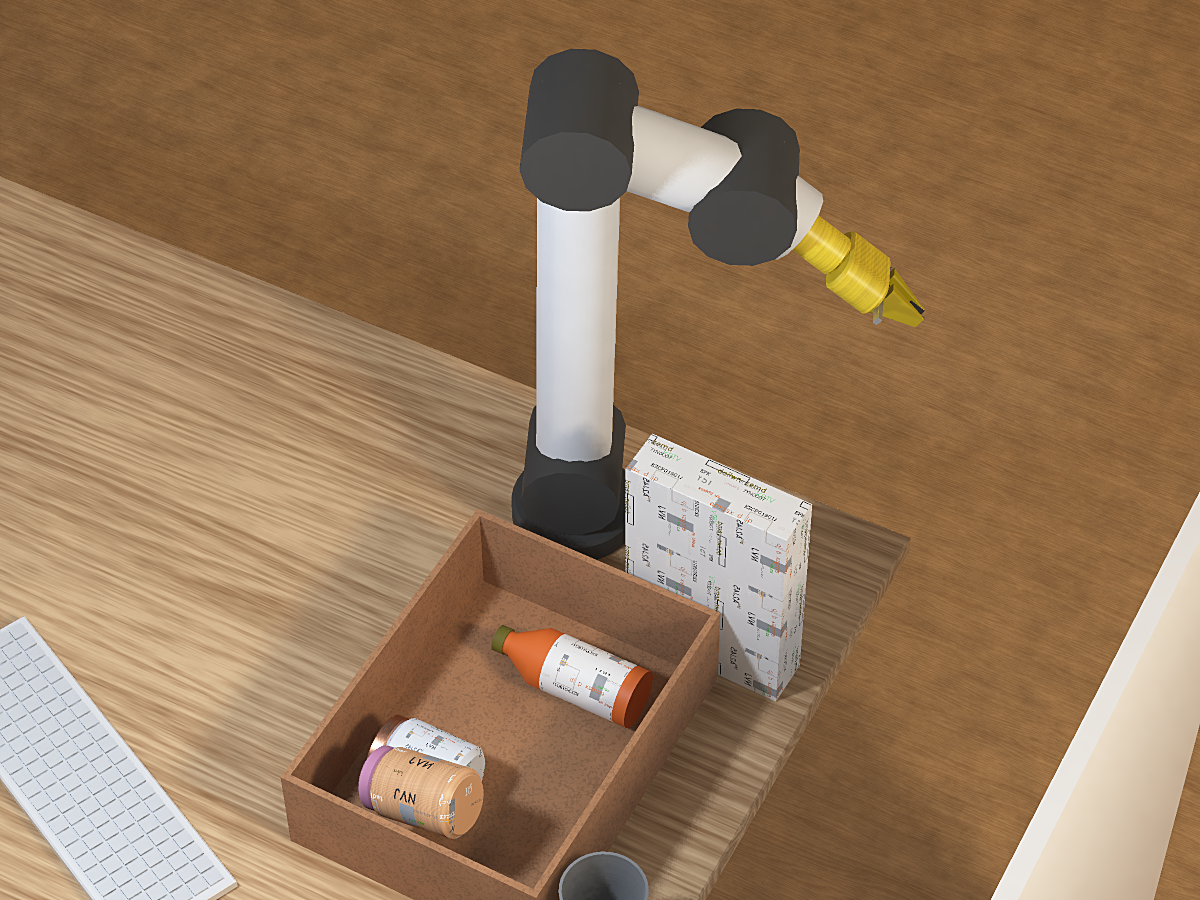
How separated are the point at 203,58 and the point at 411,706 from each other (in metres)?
2.344

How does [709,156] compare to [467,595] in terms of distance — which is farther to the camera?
[467,595]

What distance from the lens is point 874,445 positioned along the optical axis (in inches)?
184.77

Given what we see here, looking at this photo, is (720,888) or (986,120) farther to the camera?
(986,120)

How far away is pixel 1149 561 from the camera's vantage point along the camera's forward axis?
454.0 centimetres

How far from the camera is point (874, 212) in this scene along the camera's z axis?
5026mm

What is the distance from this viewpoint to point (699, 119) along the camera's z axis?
5.175m

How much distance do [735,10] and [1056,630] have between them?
146.7 centimetres

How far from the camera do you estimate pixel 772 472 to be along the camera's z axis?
465.9cm

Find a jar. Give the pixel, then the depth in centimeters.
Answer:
[421, 790], 297.1 centimeters

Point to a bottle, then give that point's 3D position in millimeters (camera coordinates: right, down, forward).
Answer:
[577, 672], at (-24, 239, 3167)

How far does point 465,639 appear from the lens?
128.85 inches

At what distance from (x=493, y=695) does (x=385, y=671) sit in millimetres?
137

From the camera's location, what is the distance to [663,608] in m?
3.182

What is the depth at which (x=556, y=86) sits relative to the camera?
289.0 centimetres

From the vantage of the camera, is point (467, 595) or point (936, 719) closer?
point (467, 595)

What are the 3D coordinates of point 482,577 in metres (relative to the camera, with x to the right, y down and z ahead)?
(-0.132, 0.143, 3.317)

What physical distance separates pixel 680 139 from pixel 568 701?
2.114ft

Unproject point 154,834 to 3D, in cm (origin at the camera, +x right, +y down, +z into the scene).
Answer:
(-46.7, 40.3, 309.5)
